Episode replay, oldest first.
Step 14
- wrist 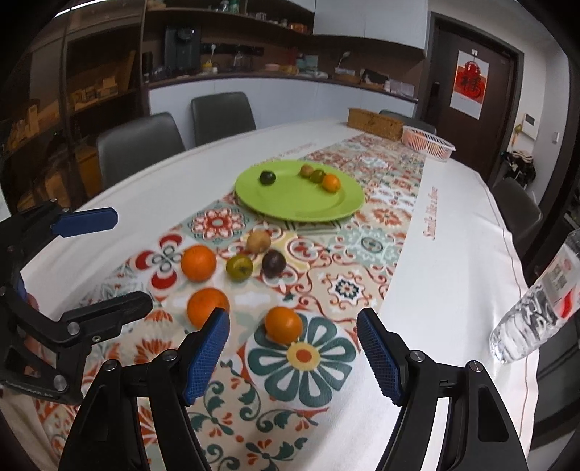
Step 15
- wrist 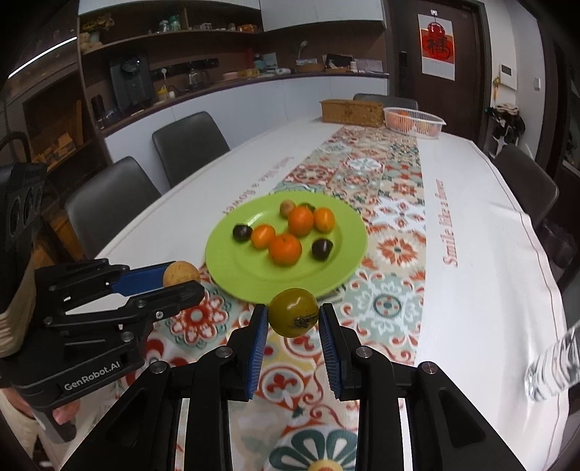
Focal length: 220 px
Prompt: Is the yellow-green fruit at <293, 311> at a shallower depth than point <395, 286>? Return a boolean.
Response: true

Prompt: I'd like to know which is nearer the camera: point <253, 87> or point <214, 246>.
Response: point <214, 246>

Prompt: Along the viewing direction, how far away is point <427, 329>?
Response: 195 mm

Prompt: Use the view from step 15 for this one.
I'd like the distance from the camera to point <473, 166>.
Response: 484 mm

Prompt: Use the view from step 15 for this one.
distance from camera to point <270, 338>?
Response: 215 mm

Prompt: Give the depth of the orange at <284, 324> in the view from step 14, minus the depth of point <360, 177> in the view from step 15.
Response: -263 mm

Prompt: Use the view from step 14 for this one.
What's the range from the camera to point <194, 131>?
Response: 930 mm

